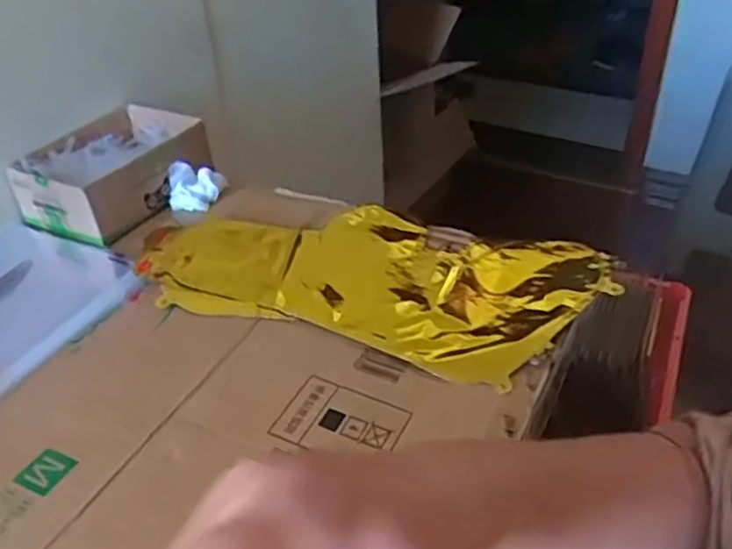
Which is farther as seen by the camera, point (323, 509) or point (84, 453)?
point (84, 453)

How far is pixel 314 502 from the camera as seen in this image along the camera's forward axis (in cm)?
18.7

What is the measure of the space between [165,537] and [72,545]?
0.059m

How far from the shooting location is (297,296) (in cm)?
63.8

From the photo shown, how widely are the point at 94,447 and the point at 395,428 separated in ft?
0.738

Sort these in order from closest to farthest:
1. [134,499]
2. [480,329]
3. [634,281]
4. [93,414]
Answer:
[134,499], [93,414], [480,329], [634,281]

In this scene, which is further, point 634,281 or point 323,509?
point 634,281

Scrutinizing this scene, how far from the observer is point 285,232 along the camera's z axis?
29.12 inches

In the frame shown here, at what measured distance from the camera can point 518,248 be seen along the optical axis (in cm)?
68.2

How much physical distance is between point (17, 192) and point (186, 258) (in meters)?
0.231

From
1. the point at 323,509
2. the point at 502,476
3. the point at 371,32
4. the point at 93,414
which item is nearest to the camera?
the point at 323,509

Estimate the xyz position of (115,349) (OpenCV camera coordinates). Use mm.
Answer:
(-215, 64, 603)

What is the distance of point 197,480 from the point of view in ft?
1.638

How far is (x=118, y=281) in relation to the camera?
761mm

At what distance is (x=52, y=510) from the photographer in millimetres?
481

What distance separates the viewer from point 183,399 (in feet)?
1.842

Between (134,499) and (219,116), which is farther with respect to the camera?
(219,116)

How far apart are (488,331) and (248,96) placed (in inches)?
49.28

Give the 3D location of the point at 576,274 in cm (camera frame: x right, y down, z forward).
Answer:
(19.7, 0.0, 66.0)

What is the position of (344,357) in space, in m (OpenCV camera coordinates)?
(-0.018, 0.069, 0.585)

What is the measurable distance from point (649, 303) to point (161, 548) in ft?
2.557

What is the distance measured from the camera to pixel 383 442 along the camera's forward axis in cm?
52.0

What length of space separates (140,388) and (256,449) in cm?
11.9
